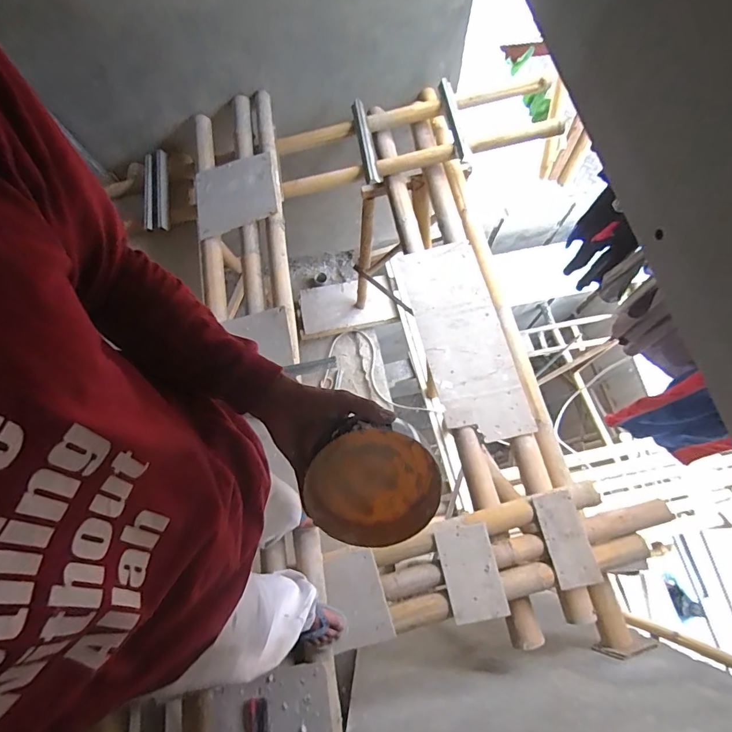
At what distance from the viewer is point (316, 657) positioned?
1.268 m

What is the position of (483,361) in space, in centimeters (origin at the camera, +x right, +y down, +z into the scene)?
(43.2, -1.6, 163.0)

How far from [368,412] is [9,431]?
31.3 cm

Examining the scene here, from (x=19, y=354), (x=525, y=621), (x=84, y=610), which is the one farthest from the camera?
(x=525, y=621)

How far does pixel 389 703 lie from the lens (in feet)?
4.441

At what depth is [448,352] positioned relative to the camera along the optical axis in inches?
63.80

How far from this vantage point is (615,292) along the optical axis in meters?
1.647

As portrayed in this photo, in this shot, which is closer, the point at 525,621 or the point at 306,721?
the point at 306,721

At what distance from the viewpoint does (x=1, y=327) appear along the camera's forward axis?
19.2cm

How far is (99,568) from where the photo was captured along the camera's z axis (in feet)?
0.916

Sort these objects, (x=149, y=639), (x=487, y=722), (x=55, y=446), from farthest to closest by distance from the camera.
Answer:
1. (x=487, y=722)
2. (x=149, y=639)
3. (x=55, y=446)

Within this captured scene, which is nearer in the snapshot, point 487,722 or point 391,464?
point 391,464

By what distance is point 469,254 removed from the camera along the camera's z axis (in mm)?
1736

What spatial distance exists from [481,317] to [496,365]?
19.6 centimetres

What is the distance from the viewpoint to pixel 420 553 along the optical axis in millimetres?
1388

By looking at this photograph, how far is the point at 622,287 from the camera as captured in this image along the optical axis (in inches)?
63.94

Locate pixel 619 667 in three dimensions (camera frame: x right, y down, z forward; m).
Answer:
(0.725, 0.863, 1.290)

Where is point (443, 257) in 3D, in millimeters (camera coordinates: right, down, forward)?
(308, -430, 1738)

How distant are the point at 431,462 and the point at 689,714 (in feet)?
3.378

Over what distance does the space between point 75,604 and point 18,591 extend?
0.138 ft

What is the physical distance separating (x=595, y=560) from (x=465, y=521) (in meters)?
0.387

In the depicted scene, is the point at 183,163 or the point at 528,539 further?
the point at 183,163

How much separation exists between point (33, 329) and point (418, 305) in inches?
61.95
